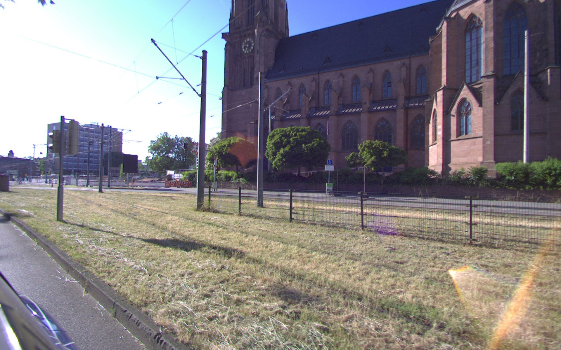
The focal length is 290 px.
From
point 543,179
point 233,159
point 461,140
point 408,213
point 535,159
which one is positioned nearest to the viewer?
point 408,213

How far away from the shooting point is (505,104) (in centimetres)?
2787

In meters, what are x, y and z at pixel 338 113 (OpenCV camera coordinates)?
(9.98, -9.37, 46.53)

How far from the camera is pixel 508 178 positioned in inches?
912

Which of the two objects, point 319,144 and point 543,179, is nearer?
point 543,179

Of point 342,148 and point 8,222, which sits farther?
point 342,148

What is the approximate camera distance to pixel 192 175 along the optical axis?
51.0m

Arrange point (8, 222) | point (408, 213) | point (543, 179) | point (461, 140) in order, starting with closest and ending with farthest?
point (8, 222), point (408, 213), point (543, 179), point (461, 140)

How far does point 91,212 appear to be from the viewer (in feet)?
38.4

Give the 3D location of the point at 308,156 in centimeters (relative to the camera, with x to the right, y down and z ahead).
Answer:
(373, -196, 3344)

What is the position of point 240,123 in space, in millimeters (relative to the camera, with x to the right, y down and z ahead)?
(-7547, -10566, 62462)

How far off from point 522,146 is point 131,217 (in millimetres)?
32988

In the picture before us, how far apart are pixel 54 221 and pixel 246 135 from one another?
53.8 m

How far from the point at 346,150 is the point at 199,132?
117 feet

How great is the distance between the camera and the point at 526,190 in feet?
73.5

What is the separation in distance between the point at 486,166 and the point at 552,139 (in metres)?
7.49

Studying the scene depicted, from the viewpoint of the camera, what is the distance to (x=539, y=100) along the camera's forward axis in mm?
26667

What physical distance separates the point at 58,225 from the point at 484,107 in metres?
34.2

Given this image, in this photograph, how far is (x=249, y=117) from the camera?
61.4 metres

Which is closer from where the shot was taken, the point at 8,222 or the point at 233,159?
the point at 8,222

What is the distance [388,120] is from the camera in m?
43.2

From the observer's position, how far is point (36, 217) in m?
9.54

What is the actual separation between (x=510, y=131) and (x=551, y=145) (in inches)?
125
